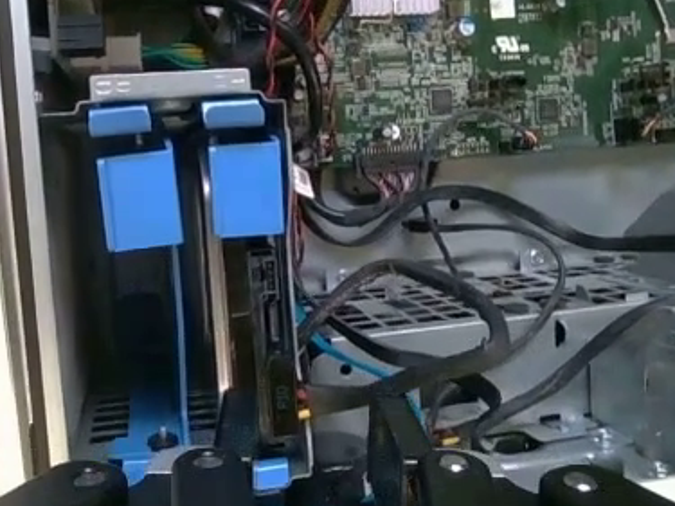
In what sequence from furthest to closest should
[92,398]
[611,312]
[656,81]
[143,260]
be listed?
[656,81], [143,260], [611,312], [92,398]

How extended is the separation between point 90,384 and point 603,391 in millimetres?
206

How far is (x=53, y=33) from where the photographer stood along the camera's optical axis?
191 mm

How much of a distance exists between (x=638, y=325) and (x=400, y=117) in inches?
5.65

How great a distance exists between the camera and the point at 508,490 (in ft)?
0.385

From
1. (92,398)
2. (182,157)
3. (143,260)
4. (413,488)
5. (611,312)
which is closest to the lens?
(413,488)

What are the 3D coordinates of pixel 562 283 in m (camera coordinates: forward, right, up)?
(0.296, 0.088, -0.012)

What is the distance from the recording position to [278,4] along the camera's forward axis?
0.248 m

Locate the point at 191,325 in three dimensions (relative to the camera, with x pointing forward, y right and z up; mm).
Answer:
(231, -48, -23)

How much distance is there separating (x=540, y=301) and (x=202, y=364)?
15.4cm

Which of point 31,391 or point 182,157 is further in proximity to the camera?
point 182,157

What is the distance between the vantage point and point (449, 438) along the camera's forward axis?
10.60 inches

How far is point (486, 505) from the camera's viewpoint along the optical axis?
10.4cm

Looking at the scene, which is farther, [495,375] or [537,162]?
[537,162]

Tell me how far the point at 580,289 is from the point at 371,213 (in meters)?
0.096

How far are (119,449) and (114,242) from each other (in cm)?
7.7

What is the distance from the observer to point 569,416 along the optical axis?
30.2 centimetres

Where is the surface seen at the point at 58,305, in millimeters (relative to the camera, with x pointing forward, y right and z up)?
(191, -77, -15)

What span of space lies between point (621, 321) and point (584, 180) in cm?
14.1

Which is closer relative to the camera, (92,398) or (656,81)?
(92,398)

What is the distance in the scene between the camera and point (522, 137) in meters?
0.355

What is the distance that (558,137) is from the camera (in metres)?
0.377

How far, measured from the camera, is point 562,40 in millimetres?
370
